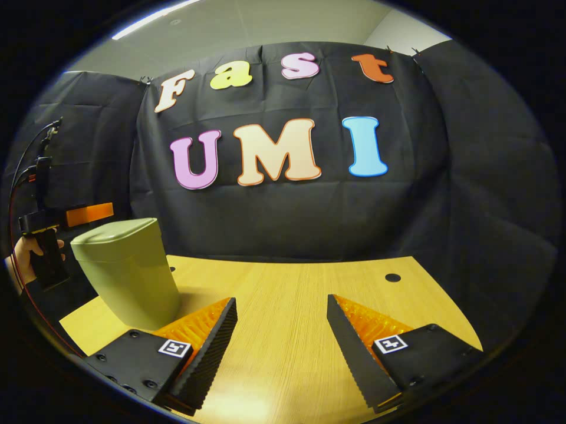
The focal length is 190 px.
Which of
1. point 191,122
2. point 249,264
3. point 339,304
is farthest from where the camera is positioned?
point 191,122

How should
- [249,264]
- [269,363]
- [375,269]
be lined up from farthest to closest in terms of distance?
[249,264] → [375,269] → [269,363]

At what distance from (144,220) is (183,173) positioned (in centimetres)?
52.8

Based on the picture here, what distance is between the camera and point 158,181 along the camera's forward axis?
85.4 centimetres

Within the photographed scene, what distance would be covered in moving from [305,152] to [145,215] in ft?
2.97

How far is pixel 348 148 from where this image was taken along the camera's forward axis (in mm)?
723

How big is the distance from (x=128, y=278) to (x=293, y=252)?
0.66 meters

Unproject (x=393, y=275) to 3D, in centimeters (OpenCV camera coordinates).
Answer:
(36.2, 22.3, 52.2)

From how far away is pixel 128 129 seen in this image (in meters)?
0.78

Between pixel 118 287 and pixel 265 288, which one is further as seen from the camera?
pixel 265 288

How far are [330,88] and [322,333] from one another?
1.02 meters

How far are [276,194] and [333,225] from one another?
0.27 meters

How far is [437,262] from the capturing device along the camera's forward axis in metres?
0.72

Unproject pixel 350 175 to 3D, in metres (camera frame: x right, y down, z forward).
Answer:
(0.269, -0.172, 0.733)

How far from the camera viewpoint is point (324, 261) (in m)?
0.80

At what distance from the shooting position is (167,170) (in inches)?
33.02

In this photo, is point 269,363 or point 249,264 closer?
point 269,363

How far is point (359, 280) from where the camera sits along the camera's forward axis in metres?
0.53

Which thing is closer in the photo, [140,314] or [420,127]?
[140,314]

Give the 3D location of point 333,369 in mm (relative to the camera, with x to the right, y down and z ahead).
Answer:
(96, 310, 220)

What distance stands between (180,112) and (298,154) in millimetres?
698

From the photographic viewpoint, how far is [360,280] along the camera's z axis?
0.53 meters

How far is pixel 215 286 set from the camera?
0.55 metres
